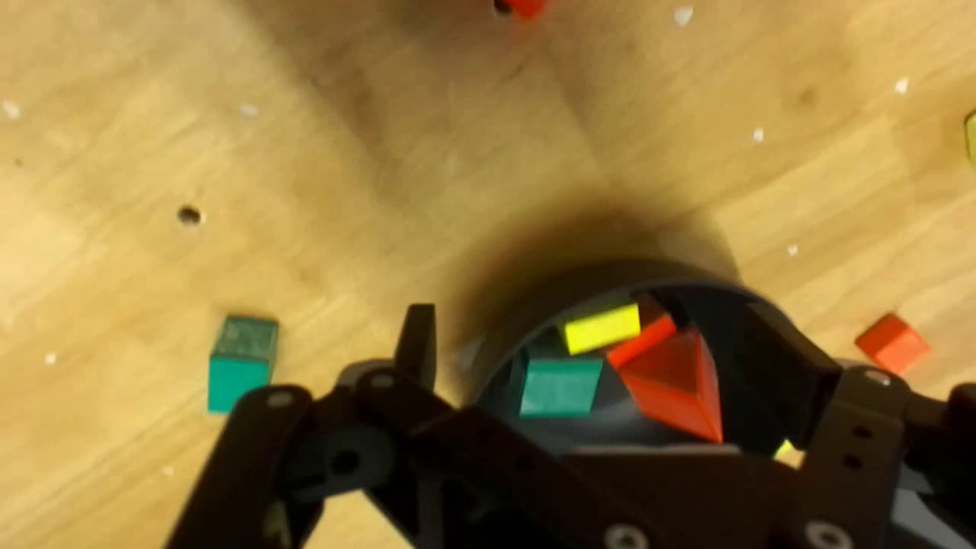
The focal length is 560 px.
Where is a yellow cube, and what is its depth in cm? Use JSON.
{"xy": [601, 329], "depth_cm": 26.9}
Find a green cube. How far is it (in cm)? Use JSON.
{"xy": [560, 387], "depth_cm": 28.7}
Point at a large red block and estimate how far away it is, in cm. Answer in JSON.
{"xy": [677, 385], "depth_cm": 26.8}
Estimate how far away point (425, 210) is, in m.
0.257
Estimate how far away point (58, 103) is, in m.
0.208
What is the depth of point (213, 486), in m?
0.084
